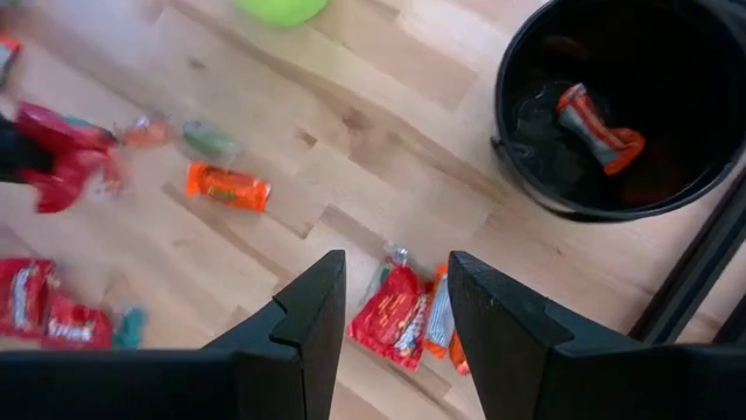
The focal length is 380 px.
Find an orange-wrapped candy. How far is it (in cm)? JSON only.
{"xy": [600, 128], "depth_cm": 30.5}
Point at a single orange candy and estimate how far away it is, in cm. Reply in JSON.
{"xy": [227, 186], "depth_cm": 35.5}
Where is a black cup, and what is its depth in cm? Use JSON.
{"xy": [612, 105], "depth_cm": 32.4}
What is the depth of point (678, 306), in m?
0.298
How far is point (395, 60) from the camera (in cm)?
35.9
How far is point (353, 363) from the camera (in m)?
0.347
